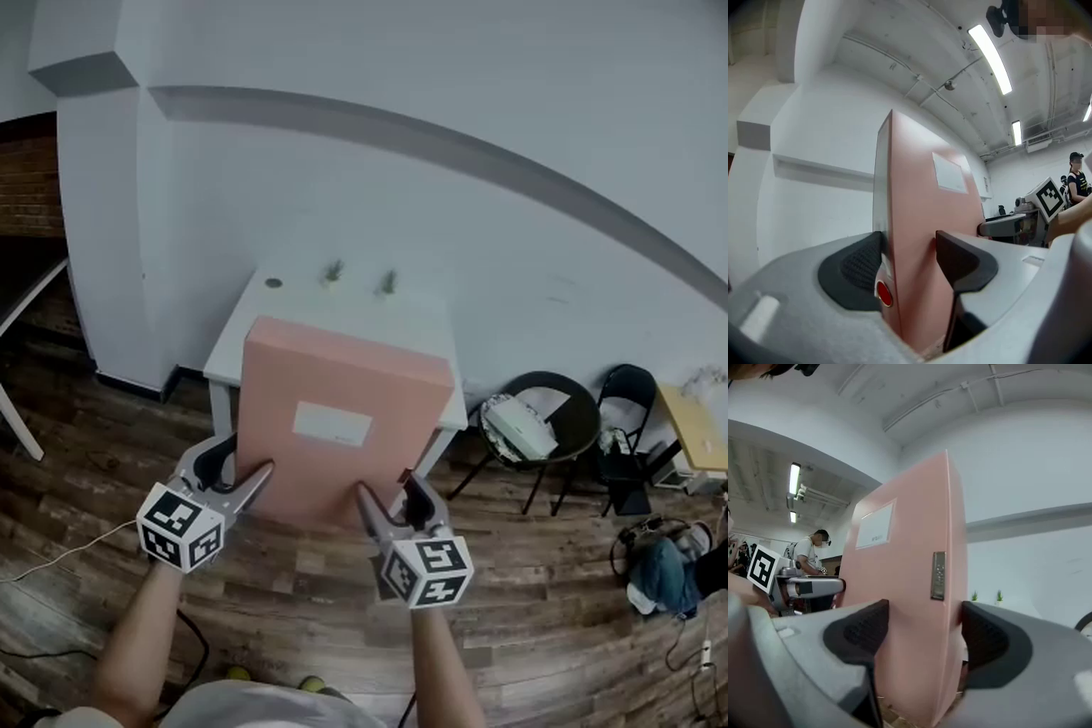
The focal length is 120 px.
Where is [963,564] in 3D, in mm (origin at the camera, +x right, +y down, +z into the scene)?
(47, 16, 95)

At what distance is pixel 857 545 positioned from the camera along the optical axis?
14.8 cm

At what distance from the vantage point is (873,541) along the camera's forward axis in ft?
0.42

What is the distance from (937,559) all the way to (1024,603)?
1.18 metres

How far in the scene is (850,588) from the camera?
13.9 centimetres

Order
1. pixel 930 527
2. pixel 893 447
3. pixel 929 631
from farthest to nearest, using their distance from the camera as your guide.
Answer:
pixel 893 447 → pixel 930 527 → pixel 929 631

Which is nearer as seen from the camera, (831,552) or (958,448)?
(958,448)

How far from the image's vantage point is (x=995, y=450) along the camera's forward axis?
2.636 feet

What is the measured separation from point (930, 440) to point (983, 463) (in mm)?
1038

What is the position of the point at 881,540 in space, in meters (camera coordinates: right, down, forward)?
(-0.030, -0.006, 0.122)

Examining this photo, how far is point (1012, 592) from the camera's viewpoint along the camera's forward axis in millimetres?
743

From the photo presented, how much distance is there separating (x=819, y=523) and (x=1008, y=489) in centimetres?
667.7

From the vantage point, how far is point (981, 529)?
100.0 centimetres

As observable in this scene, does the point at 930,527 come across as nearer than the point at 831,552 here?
Yes

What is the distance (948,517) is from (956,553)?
30 mm

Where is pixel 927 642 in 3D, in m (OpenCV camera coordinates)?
(0.011, 0.068, 0.069)

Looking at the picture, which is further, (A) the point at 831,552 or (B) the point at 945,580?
(A) the point at 831,552

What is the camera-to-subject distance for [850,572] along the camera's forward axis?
0.15 m

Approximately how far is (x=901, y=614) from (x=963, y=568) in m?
0.07

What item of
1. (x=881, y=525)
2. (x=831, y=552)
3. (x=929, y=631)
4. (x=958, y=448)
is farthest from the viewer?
(x=831, y=552)

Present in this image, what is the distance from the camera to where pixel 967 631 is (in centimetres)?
7.0

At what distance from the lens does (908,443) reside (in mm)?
1704

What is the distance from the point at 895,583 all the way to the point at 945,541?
0.186 feet
